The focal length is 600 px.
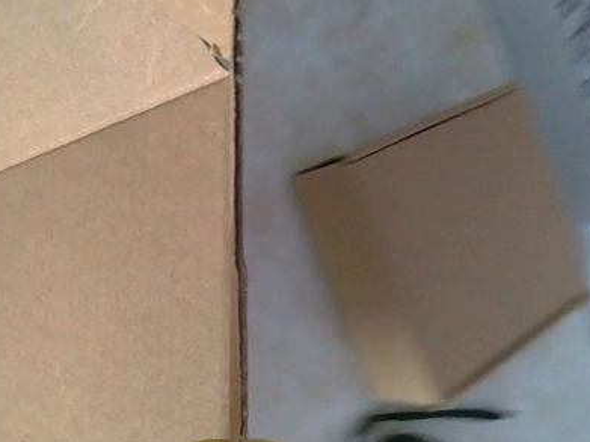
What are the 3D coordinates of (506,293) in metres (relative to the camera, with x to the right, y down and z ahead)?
(0.127, 0.044, 0.375)

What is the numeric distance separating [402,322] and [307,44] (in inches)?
7.07

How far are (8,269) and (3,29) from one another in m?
0.073

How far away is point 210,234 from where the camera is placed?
0.416ft

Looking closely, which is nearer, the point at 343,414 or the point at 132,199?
the point at 132,199

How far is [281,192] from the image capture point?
1.176 ft

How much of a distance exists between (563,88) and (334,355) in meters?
0.277

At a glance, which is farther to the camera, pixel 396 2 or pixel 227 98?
pixel 396 2

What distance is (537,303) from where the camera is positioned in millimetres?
390

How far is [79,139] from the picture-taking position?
16.2 cm

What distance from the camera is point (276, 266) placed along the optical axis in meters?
0.352

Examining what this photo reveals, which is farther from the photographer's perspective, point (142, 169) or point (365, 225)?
point (365, 225)

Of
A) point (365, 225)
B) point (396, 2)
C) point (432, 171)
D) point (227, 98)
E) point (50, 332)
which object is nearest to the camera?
point (227, 98)

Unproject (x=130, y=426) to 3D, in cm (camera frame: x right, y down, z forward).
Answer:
(-3.9, 4.9, 13.5)

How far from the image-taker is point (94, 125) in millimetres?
157

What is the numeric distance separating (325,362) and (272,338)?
0.041 meters

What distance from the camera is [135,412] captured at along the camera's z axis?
135 mm

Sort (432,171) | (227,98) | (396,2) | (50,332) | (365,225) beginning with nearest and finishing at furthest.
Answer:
(227,98)
(50,332)
(365,225)
(432,171)
(396,2)

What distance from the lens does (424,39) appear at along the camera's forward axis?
1.420 feet

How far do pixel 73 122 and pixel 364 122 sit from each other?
10.26 inches

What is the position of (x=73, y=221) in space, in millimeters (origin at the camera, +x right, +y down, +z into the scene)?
(-62, 0, 160)

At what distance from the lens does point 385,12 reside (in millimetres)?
416

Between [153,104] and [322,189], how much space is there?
0.662ft
